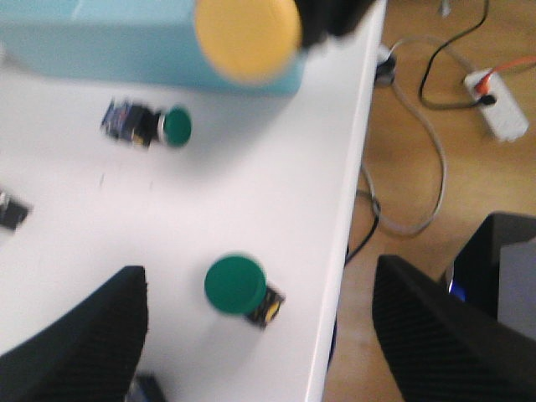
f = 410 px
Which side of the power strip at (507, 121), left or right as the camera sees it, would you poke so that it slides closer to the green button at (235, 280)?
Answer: Right
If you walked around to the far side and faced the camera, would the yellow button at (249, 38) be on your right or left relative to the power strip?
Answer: Right
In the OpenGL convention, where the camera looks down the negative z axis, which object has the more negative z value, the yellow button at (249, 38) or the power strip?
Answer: The power strip
